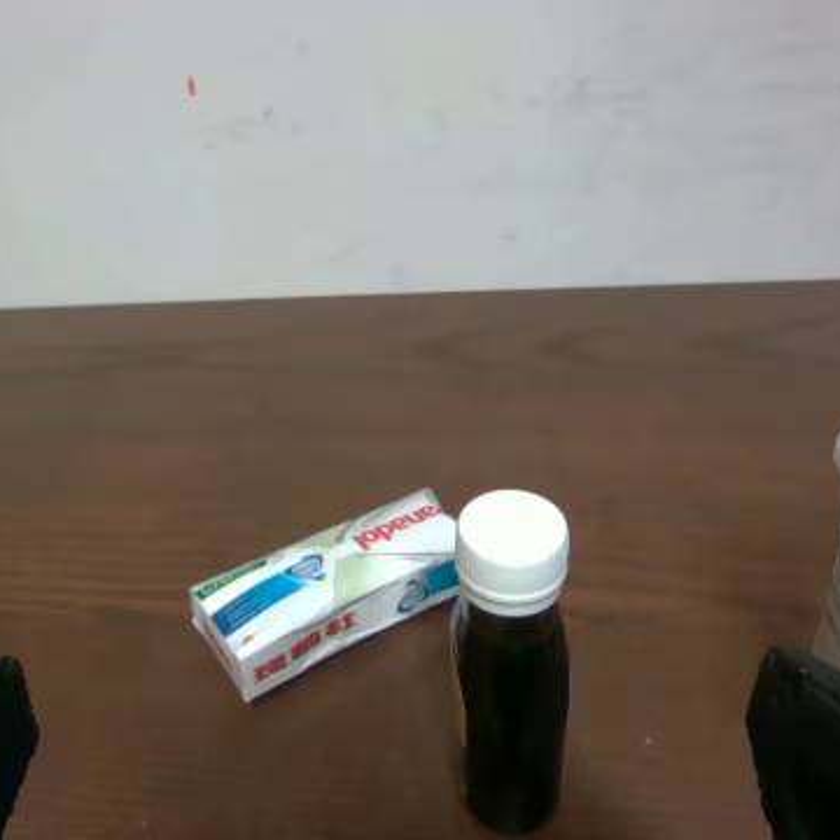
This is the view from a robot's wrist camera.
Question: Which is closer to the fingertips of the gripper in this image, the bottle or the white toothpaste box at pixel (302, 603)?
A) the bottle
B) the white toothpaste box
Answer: A)

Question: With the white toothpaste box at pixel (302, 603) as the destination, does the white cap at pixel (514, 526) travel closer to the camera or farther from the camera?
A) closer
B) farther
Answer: B)

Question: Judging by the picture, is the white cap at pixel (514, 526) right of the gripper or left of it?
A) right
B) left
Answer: A)

